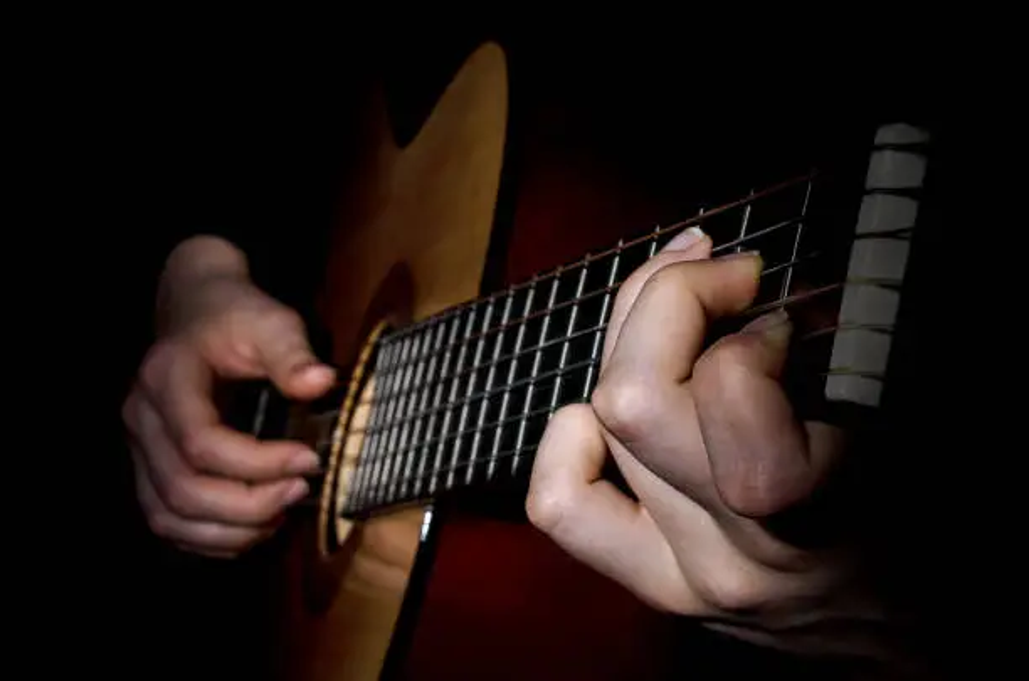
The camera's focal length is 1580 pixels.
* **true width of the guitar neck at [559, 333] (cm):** 6.0
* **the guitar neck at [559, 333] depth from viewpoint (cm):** 73.7
